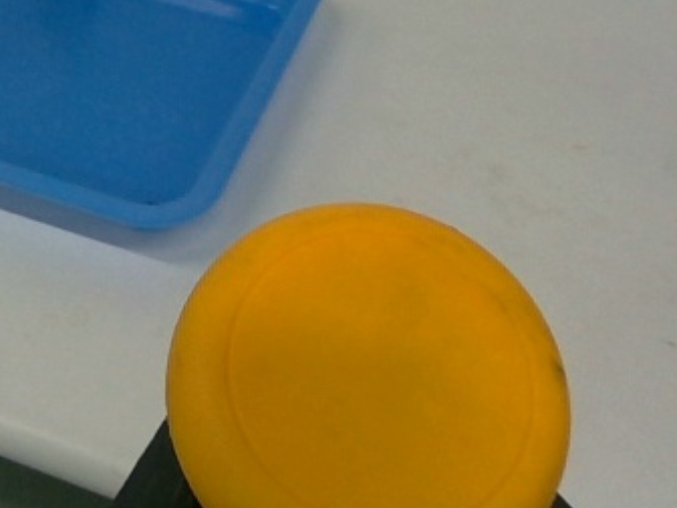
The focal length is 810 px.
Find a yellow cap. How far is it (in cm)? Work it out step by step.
Location: (367, 384)
Opposite edges: (170, 415), (564, 393)
Size in the image = sqrt((564 - 170)^2 + (415 - 393)^2) = 395 px
Actual size: about 3.5 cm
Distance = focal length * actual size / size in the image = 810 * 3.5 / 395 = 7.2 cm
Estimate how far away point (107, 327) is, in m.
0.36
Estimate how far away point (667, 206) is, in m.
0.45
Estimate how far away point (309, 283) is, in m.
0.07
